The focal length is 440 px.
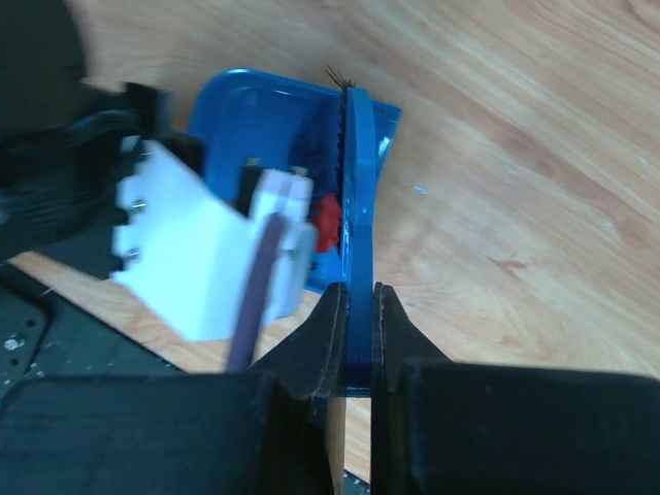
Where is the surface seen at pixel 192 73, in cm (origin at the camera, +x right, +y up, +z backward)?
(-8.4, 10.7, -27.6)

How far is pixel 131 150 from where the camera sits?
164mm

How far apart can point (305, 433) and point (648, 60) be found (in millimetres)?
279

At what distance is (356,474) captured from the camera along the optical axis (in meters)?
0.341

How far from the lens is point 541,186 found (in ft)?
0.842

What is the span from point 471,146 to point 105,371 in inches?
12.44

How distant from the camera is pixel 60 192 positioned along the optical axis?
0.504 ft

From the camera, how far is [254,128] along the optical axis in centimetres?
27.7

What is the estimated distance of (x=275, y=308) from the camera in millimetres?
168

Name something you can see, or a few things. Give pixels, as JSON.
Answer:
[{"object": "red scrap", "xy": [325, 221]}, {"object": "blue brush", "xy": [358, 175]}]

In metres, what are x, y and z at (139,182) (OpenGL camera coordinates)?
(-0.070, 0.024, -0.167)

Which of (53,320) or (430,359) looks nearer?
(430,359)

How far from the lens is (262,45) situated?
26.4cm

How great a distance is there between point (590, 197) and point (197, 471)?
11.04 inches

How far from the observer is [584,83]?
23.7cm

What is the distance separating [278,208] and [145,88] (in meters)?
0.074

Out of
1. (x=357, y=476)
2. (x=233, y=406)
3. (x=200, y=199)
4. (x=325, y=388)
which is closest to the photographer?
(x=233, y=406)

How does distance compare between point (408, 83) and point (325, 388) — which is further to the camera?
point (408, 83)
